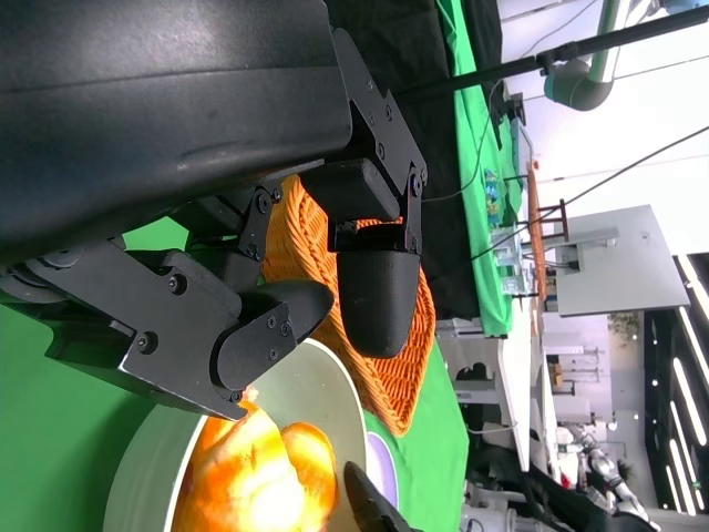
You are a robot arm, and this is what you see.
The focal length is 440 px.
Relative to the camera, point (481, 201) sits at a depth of 100 cm.
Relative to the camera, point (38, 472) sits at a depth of 22 cm.
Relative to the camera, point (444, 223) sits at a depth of 100 cm.
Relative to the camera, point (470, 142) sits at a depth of 92 cm.
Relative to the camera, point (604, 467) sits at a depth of 216 cm.
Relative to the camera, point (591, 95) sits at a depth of 133 cm.
